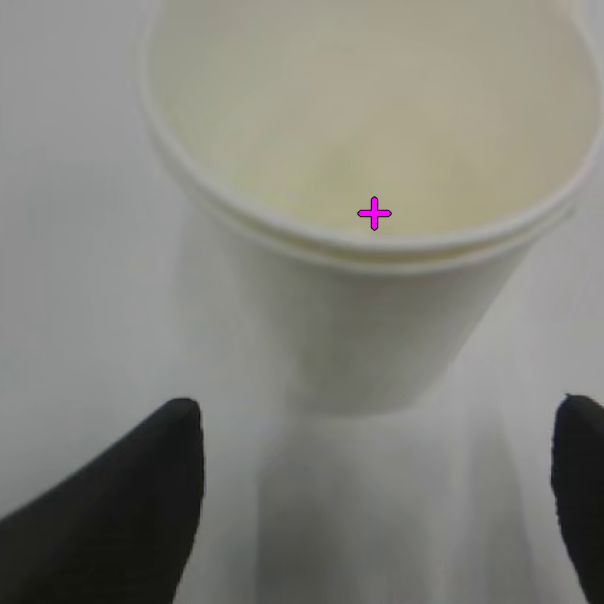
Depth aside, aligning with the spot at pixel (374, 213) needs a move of 0.0 in left and 1.1 in up.
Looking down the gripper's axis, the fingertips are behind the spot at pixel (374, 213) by 2.6 in.
